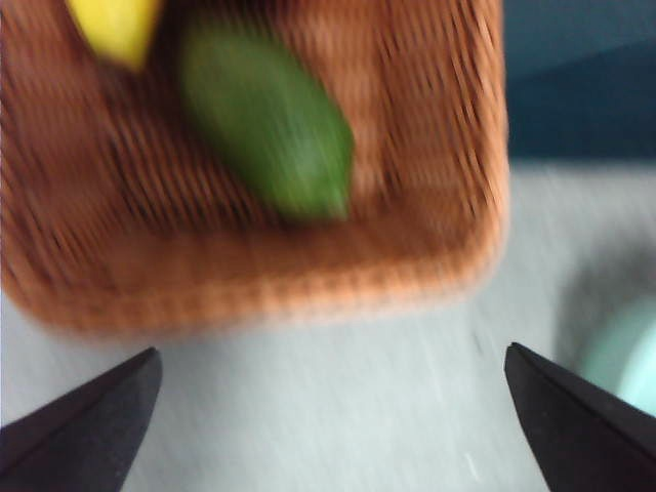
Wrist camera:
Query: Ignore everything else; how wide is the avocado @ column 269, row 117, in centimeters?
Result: I'd say 4.9 centimeters.
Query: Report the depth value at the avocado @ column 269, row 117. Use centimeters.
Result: That's 17.5 centimeters.
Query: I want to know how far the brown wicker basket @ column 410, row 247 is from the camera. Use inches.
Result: The brown wicker basket @ column 410, row 247 sits about 8.2 inches away.
